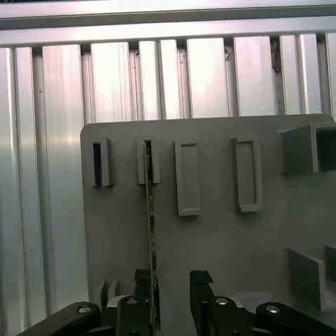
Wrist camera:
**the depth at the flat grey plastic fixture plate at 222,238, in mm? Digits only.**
222

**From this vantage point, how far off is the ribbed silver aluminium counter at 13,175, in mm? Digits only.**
216

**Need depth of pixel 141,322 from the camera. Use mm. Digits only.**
96

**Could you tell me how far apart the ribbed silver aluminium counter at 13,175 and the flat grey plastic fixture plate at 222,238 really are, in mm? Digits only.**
176

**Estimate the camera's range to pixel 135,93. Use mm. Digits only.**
230

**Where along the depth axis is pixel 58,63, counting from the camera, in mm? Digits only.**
223

